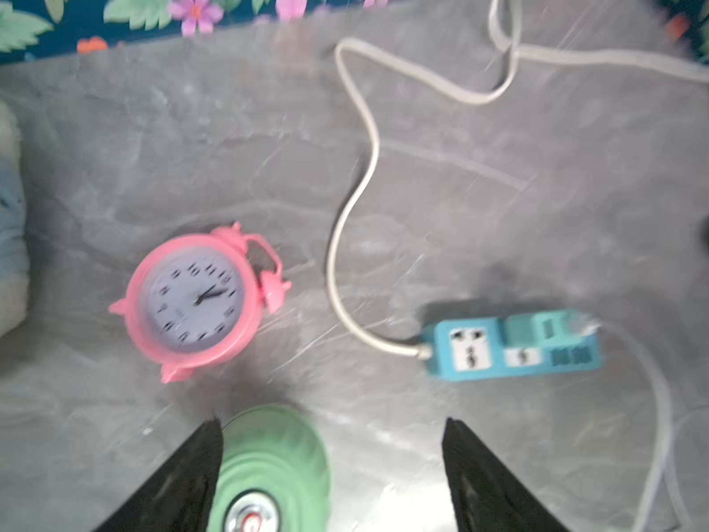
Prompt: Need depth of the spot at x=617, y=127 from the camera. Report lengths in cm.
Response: 43.5 cm

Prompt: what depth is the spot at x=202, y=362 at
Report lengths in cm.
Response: 22.4 cm

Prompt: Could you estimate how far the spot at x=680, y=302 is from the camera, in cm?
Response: 36.8 cm

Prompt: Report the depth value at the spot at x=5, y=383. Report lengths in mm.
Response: 230 mm

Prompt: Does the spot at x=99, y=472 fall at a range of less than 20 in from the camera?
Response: Yes

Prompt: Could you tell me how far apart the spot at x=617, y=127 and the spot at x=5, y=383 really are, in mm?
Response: 737 mm

